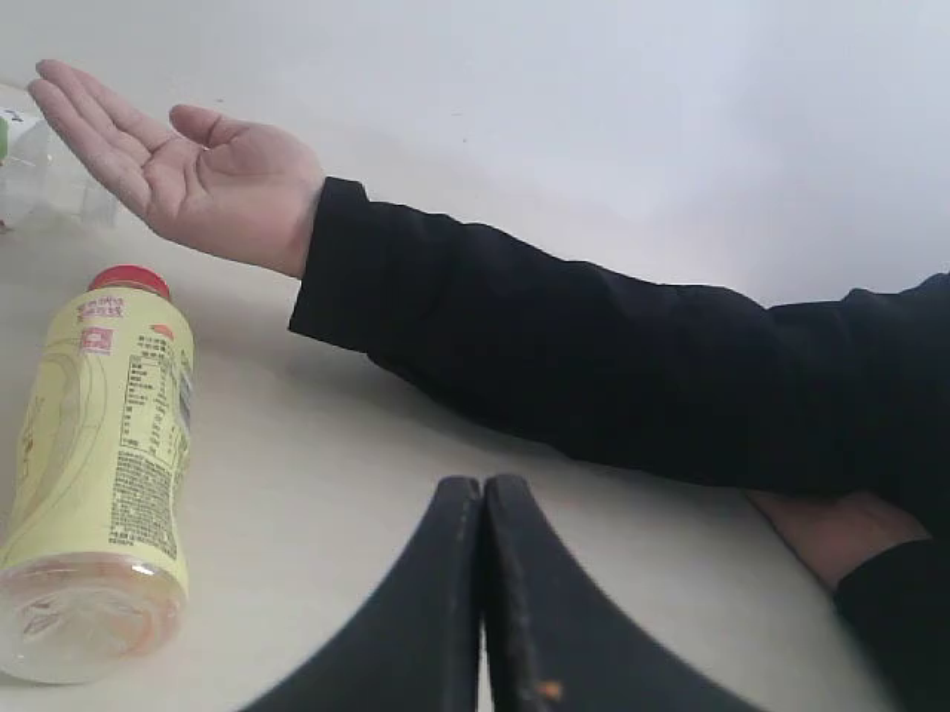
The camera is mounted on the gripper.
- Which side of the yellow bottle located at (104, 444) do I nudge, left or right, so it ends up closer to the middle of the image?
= left
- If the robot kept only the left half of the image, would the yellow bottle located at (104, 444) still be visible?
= yes
